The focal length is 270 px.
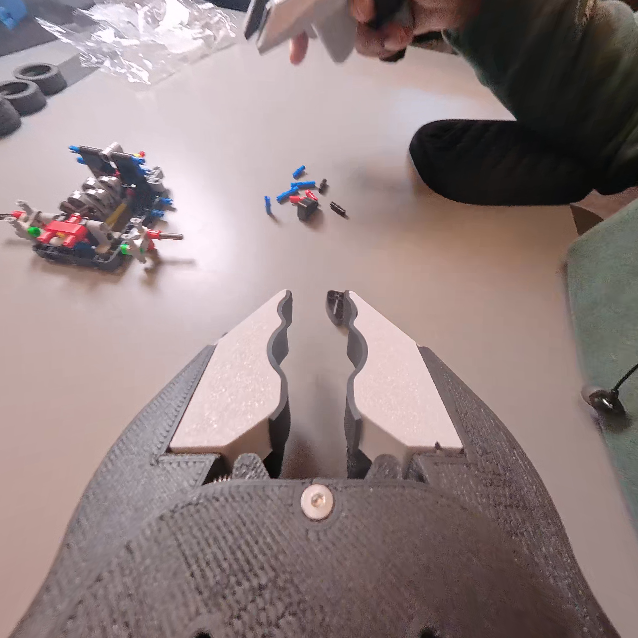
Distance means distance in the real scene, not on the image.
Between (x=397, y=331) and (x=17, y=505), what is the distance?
7.61 inches

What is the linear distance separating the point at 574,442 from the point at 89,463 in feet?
0.890

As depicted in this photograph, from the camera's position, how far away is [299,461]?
0.476 feet

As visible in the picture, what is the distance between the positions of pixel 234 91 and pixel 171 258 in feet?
0.889

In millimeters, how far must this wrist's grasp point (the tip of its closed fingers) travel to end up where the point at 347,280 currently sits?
60

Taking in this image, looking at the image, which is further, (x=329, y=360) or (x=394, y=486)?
(x=329, y=360)

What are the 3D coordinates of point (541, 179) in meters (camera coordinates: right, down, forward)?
(0.214, -0.134, 0.258)

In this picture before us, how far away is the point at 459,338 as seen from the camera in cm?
18.9

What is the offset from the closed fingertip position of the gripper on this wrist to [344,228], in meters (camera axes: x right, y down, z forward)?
(0.022, -0.064, 0.081)

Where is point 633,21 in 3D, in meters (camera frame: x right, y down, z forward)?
(0.251, -0.238, 0.214)

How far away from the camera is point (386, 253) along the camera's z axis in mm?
223

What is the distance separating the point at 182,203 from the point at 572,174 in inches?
14.60

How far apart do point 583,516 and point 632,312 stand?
122mm

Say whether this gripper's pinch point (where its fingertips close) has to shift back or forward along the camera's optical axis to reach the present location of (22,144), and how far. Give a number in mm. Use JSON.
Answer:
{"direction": "forward", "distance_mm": 101}

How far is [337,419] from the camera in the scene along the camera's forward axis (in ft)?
0.516

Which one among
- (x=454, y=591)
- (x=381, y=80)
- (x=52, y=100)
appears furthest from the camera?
(x=381, y=80)

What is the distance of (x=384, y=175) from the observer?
10.79 inches

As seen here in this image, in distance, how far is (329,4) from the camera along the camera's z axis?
17.1cm

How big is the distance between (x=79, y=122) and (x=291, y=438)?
1.247 ft

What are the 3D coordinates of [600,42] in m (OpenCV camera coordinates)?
(0.226, -0.222, 0.214)

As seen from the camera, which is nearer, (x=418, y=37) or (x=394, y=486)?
(x=394, y=486)

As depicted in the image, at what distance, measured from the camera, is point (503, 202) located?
0.262m

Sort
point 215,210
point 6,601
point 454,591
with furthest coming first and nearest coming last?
point 215,210
point 6,601
point 454,591

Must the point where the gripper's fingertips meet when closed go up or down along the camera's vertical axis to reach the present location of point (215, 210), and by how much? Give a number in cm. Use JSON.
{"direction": "up", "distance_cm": 8.0}

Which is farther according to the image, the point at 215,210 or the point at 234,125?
the point at 234,125

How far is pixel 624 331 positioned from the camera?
0.165 metres

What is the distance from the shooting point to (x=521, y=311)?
0.205m
